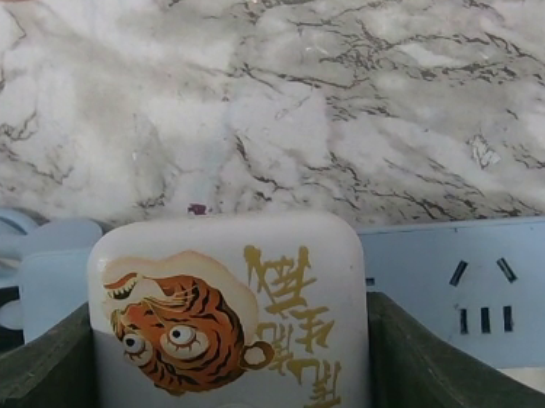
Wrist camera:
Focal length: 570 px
Looking through the camera, the point at 400,103 is about 20.0 centimeters away.
Looking through the camera, the point at 481,100 is about 18.9 centimeters away.
Looking through the camera, the point at 101,86 is about 25.2 centimeters away.
Looking through the camera, the point at 295,157 is about 22.0 centimeters away.
Looking through the camera, the point at 542,251 is about 16.9 centimeters away.
Looking through the camera, the point at 287,275 is about 11.1 centimeters away.
The point at 369,328 lies at roughly 12.6 centimeters from the camera.
